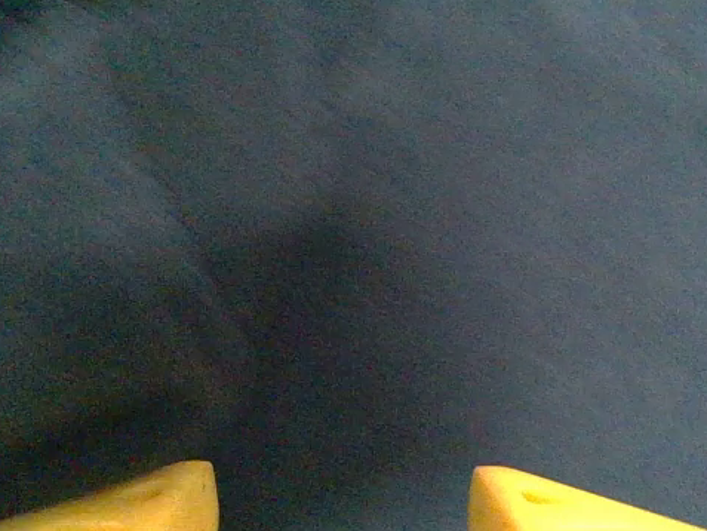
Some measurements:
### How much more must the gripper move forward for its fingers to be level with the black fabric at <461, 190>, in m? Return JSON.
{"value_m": 0.068}

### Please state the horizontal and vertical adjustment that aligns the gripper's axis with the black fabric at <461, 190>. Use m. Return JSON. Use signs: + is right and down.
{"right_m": 0.029, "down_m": -0.029}

